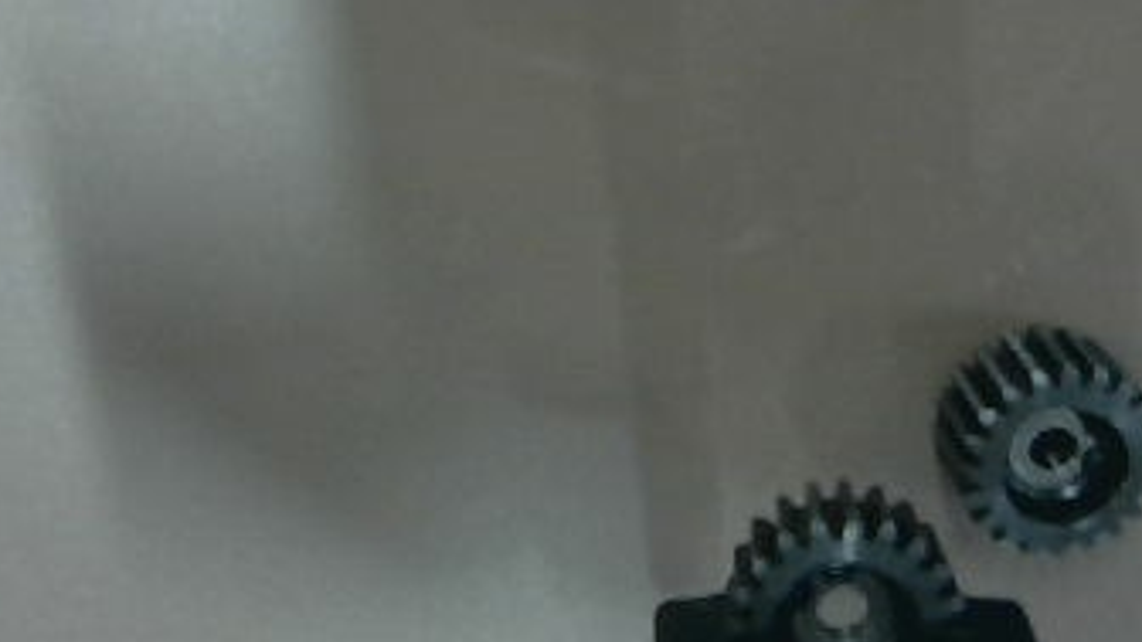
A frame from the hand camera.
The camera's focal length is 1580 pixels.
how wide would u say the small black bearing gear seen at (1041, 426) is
20 millimetres
